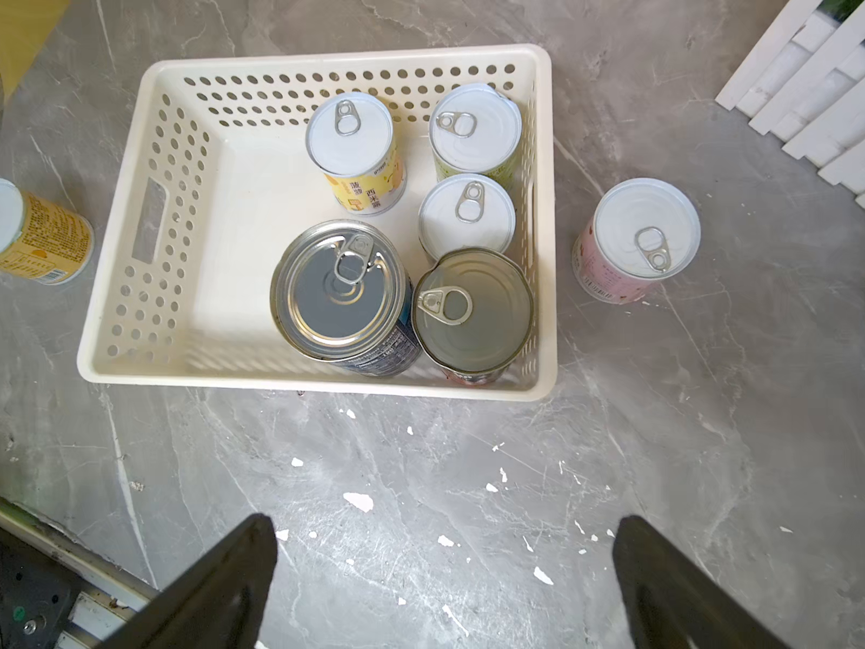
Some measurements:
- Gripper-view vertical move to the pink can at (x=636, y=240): up
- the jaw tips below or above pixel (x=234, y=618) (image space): above
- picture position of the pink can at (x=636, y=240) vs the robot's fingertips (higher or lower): higher
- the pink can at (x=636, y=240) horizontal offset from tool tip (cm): right: 14.6
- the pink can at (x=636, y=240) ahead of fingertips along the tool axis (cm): 20.4
